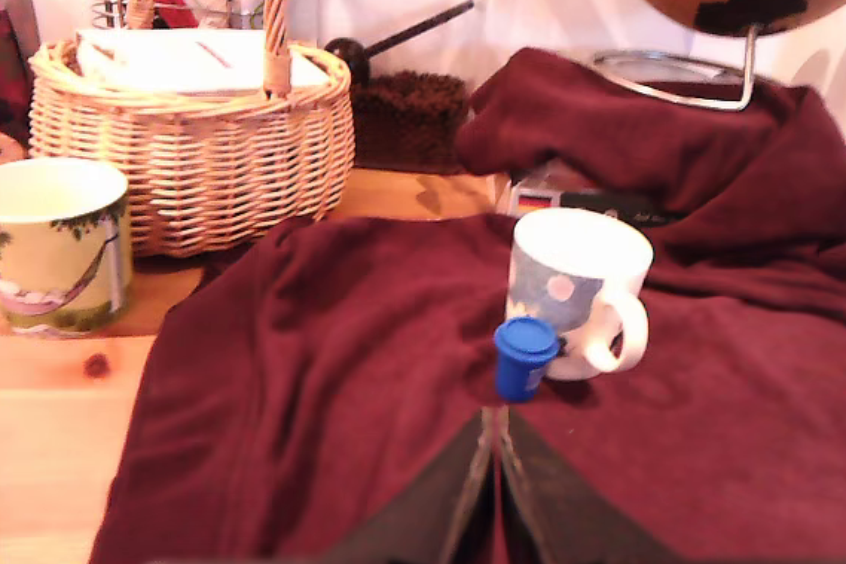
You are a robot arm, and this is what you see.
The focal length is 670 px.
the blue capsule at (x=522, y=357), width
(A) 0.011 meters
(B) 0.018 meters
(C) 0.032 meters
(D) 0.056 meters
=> C
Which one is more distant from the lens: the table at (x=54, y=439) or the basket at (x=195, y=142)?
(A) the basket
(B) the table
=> A
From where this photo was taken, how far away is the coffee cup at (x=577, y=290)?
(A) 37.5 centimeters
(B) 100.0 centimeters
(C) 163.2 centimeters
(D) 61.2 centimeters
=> A
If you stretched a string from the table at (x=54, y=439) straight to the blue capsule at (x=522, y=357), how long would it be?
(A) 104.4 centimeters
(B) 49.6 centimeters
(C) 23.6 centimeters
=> C
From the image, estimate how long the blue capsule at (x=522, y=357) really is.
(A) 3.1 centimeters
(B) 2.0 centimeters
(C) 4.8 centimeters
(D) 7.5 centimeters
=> C
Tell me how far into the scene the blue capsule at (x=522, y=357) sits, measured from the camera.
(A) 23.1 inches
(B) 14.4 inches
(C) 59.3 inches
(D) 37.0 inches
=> B
